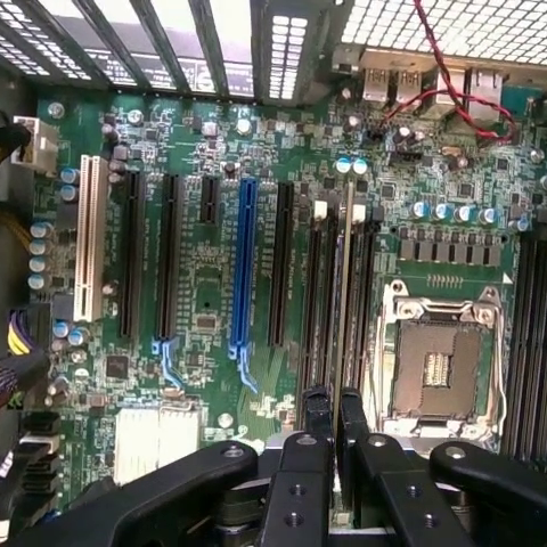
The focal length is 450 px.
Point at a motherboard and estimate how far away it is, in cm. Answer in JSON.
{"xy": [236, 256], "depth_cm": 24.2}
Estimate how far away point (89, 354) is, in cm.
24.7
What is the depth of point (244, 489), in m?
0.10
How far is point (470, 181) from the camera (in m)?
0.26
